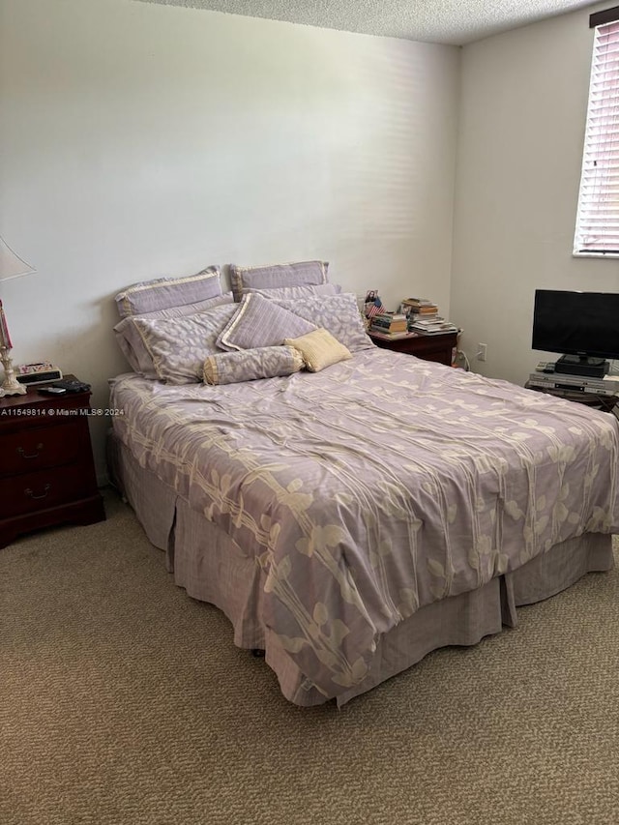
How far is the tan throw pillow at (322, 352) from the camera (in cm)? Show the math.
Edges: (285, 342), (351, 356)
True size ≈ 36.4 cm
Size in the image = √((351 − 285)² + (356 − 342)²) = 67 px
Focal length ≈ 610 px
Distance from the camera = focal length × true size ÷ size in the image = 610 × 36.4 ÷ 67 = 331.4 cm
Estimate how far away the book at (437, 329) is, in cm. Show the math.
Edges: (410, 329), (456, 327)
True size ≈ 31.3 cm
Size in the image = √((456 − 410)² + (329 − 327)²) = 46 px
Distance from the camera = focal length × true size ÷ size in the image = 610 × 31.3 ÷ 46 = 415.1 cm
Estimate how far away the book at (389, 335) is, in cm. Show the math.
Edges: (368, 334), (415, 336)
True size ≈ 30.5 cm
Size in the image = √((415 − 368)² + (336 − 334)²) = 47 px
Distance from the camera = focal length × true size ÷ size in the image = 610 × 30.5 ÷ 47 = 395.9 cm
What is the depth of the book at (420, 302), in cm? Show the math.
Edges: (401, 302), (435, 304)
True size ≈ 23.5 cm
Size in the image = √((435 − 401)² + (304 − 302)²) = 34 px
Distance from the camera = focal length × true size ÷ size in the image = 610 × 23.5 ÷ 34 = 421.6 cm
